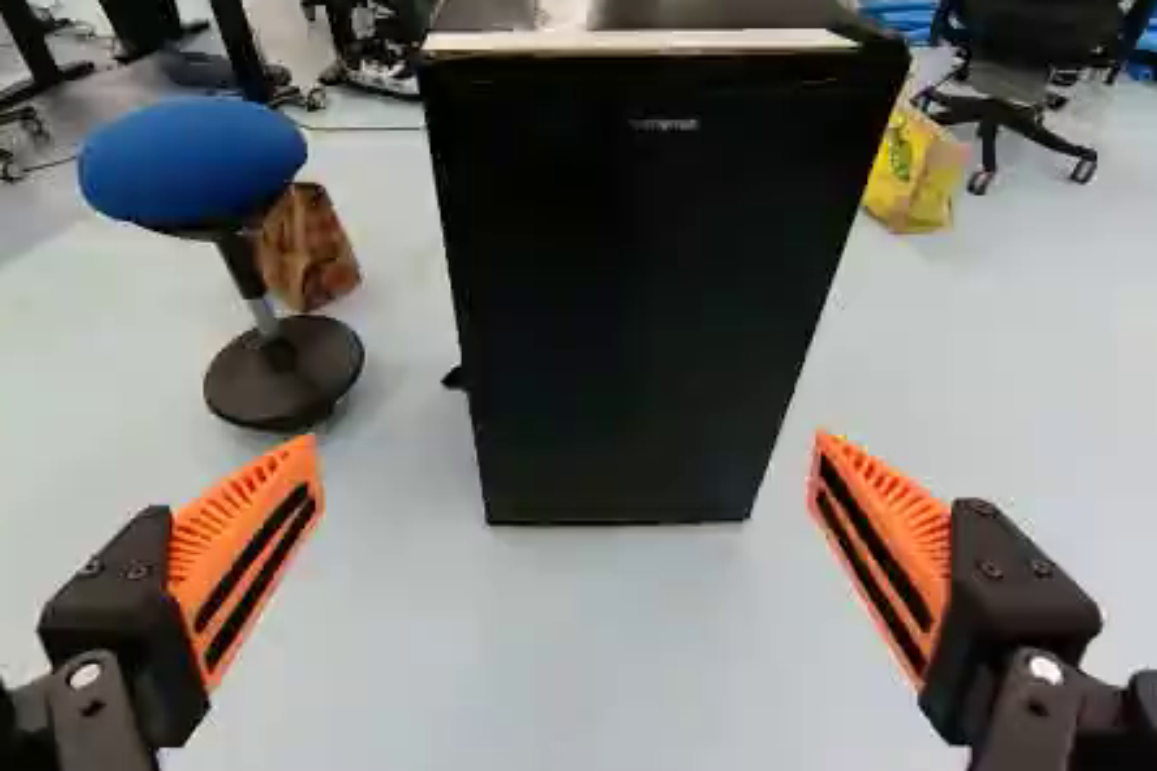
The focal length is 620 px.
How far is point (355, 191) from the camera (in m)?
1.942
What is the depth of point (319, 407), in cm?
118.3
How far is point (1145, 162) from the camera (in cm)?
203.2
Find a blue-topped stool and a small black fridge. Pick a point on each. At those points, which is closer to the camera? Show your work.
Blue-topped stool: at (194, 162), depth ~ 86.9 cm
Small black fridge: at (655, 277), depth ~ 72.5 cm
Depths: 72.5 < 86.9
Closer: small black fridge
